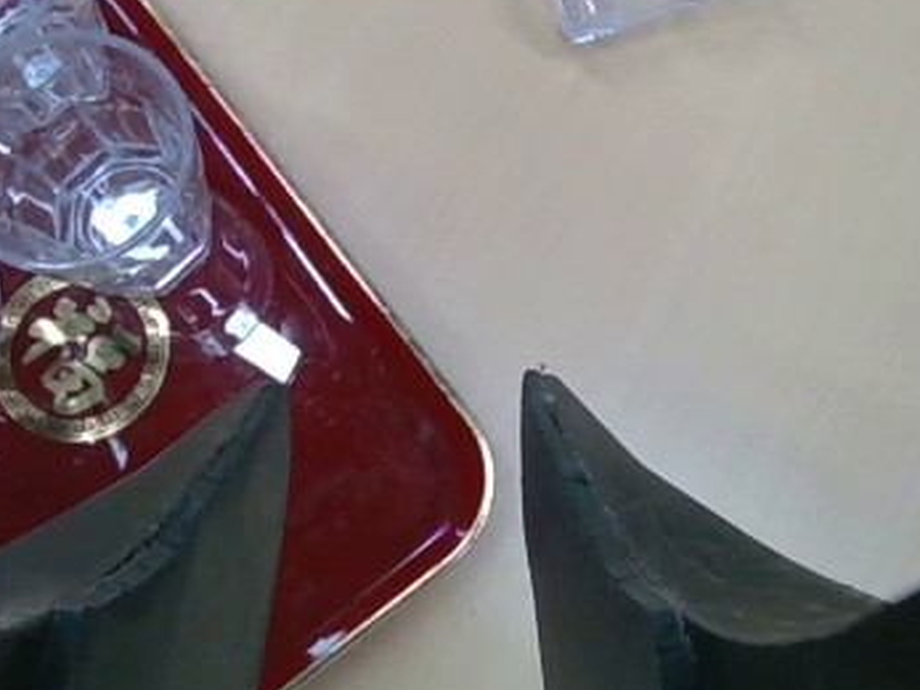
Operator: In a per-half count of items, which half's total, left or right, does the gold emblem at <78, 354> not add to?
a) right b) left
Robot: a) right
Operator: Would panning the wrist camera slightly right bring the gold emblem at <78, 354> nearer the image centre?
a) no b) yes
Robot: a) no
